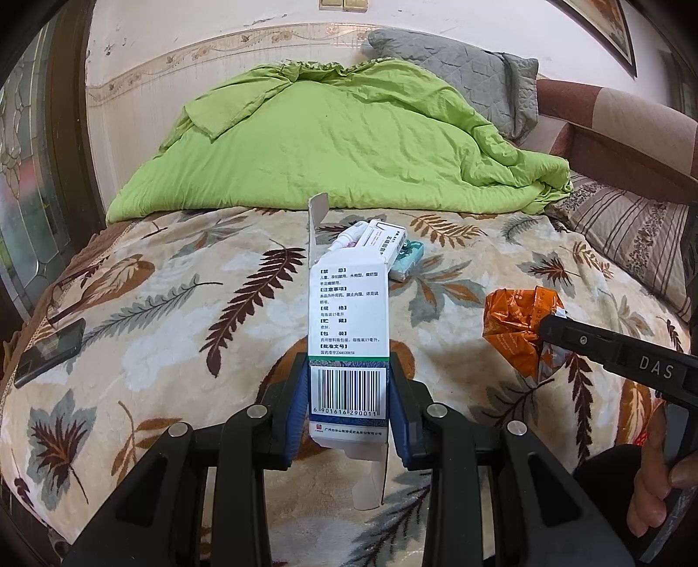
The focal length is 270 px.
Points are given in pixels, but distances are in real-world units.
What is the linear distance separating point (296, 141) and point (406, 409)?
600 mm

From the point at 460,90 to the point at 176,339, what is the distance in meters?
0.999

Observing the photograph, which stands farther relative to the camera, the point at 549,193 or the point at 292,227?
the point at 549,193

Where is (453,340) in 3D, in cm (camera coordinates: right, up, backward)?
(10.4, -4.9, -24.5)

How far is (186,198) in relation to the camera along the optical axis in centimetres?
48.3

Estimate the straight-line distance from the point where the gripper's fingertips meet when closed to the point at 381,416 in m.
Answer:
0.038

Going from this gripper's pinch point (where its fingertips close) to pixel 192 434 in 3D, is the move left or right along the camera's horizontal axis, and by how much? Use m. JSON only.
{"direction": "left", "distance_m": 0.046}

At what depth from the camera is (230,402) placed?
7.16 inches

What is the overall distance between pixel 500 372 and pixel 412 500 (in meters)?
0.138

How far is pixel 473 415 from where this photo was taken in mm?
177

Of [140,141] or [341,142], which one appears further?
[140,141]

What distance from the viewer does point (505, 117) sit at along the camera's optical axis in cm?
71.0

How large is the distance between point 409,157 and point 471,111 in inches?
11.13

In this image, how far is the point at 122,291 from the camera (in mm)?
294

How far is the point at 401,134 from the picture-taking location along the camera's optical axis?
1.955 feet

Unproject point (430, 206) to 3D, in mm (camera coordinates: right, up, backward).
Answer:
(179, 180, -538)

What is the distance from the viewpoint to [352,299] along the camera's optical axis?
110 millimetres

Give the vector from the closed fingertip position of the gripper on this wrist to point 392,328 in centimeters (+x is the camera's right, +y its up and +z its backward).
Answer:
(4.5, -0.2, -13.2)

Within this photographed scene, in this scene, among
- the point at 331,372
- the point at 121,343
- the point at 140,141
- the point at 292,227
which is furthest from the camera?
the point at 140,141

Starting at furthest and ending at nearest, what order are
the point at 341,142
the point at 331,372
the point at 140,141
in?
1. the point at 140,141
2. the point at 341,142
3. the point at 331,372

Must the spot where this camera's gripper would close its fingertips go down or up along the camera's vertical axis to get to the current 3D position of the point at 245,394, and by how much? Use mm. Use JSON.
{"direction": "down", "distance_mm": 47}

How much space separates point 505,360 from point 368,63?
0.893 m

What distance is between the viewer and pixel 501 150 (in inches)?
22.77

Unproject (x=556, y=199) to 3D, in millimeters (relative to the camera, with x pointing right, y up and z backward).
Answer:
(582, 254, -549)

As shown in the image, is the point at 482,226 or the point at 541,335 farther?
the point at 482,226

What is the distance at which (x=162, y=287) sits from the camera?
0.307 meters

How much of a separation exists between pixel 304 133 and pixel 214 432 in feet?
2.051
